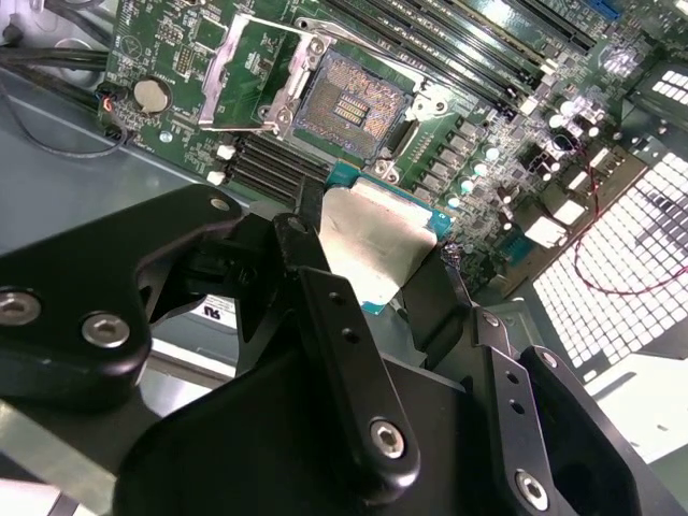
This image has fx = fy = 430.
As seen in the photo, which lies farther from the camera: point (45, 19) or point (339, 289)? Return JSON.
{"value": "point (45, 19)"}
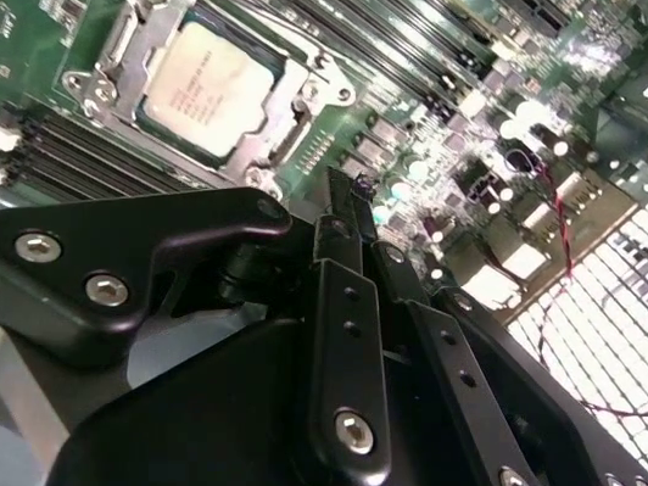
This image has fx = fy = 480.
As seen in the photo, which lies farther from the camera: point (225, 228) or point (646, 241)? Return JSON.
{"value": "point (646, 241)"}
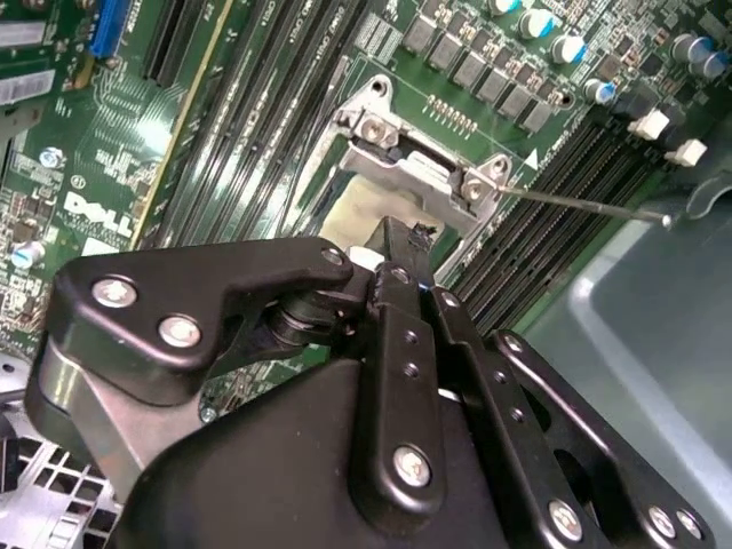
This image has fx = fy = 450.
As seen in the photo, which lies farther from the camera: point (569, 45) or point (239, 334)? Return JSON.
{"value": "point (569, 45)"}
